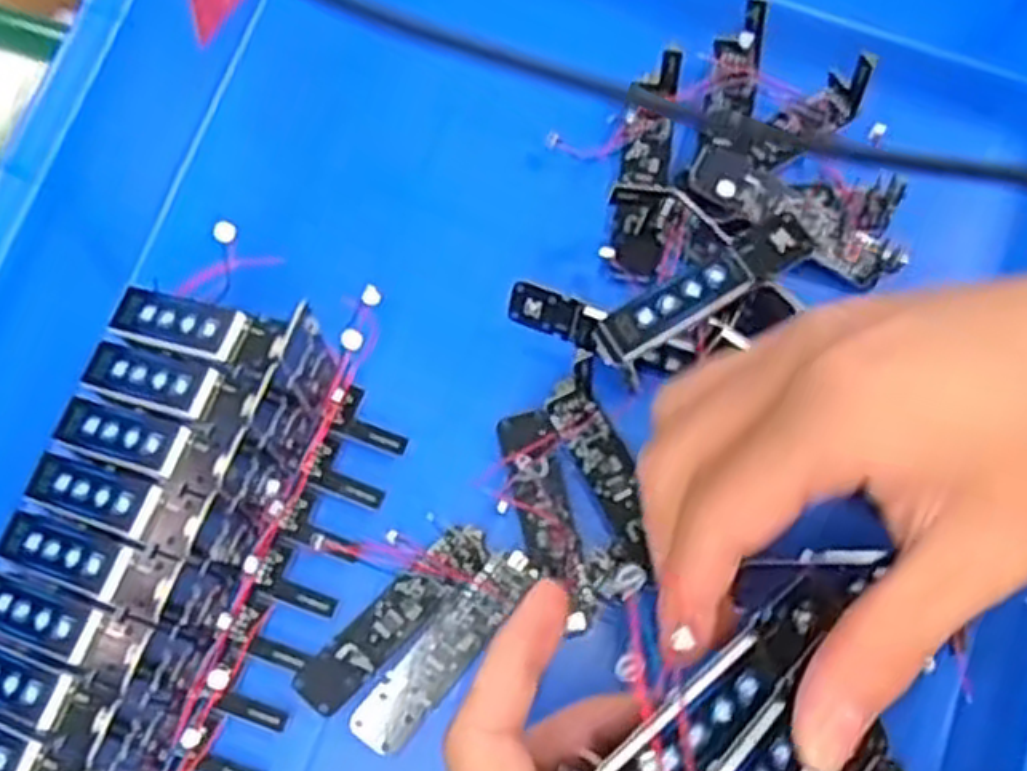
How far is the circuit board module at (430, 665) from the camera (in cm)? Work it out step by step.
Edge pixels: (526, 556), (364, 746)
True span ~ 8.5 cm
Span in the image = sqrt((526 - 364)**2 + (746 - 556)**2) = 250 px
Focal length ~ 1100 px
Depth = focal length * true span / span in the image = 1100 * 8.5 / 250 = 37.4 cm
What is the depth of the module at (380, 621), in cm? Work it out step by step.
Edge pixels: (306, 705), (481, 531)
True span ~ 8.4 cm
Span in the image = sqrt((481 - 306)**2 + (705 - 531)**2) = 247 px
Depth = focal length * true span / span in the image = 1100 * 8.4 / 247 = 37.4 cm
